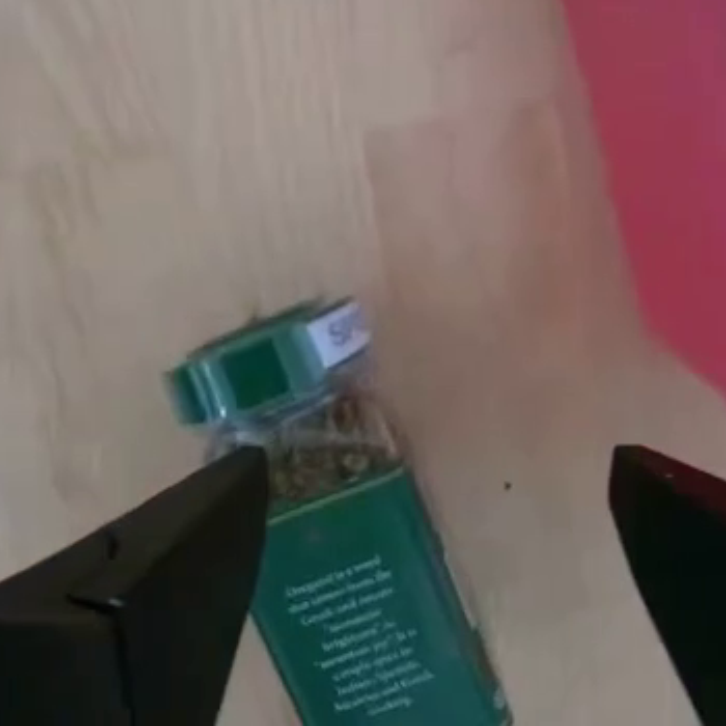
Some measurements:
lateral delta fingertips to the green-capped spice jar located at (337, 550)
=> 1.8 cm left, more or less.
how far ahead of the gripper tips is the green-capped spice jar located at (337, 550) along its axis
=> Estimated 1.4 cm.
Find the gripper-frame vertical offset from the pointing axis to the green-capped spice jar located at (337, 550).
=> It's 2.7 cm down in the gripper's frame.
